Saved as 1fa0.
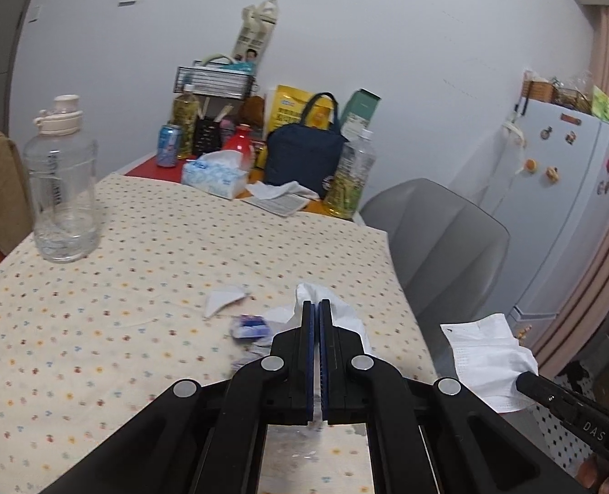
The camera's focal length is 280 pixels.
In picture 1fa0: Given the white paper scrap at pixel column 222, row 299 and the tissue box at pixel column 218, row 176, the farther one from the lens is the tissue box.
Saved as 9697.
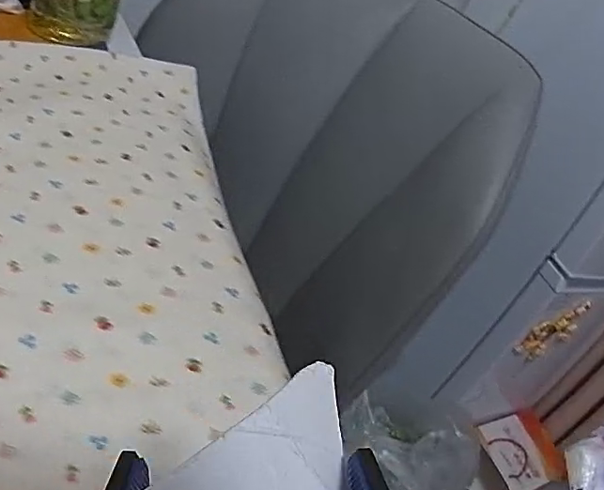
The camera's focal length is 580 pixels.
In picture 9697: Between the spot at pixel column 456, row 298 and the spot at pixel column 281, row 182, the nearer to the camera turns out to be the spot at pixel column 281, row 182.
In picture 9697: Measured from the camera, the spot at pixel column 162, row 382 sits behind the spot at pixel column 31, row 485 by 6.3 cm.
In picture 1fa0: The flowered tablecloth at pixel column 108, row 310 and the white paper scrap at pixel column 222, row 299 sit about 14.8 cm from each other.
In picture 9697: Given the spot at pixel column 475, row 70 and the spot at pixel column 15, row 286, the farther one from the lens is the spot at pixel column 475, row 70.
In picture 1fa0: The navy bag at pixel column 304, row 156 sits 70.9 cm from the camera.
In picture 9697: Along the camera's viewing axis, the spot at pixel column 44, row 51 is 43.8 cm out.
